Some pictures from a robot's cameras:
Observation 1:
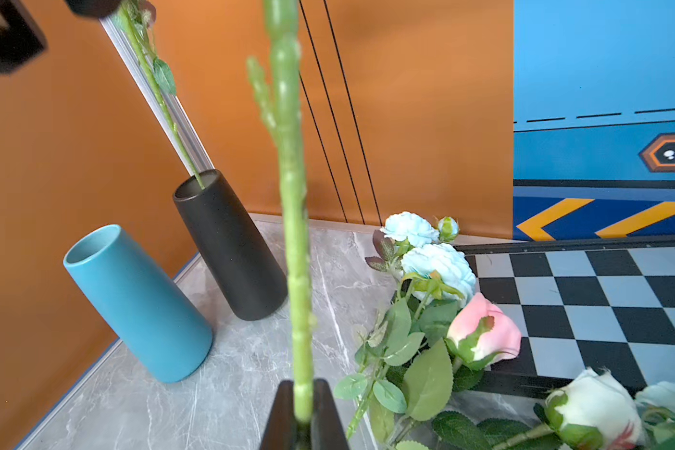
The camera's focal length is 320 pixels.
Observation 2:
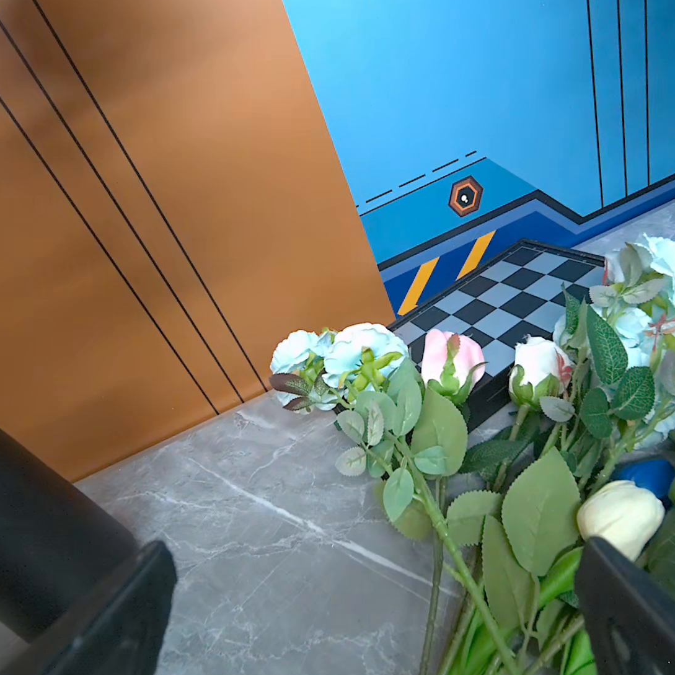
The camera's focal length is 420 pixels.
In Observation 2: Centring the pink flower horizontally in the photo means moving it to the left.
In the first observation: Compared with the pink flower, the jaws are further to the left in the image.
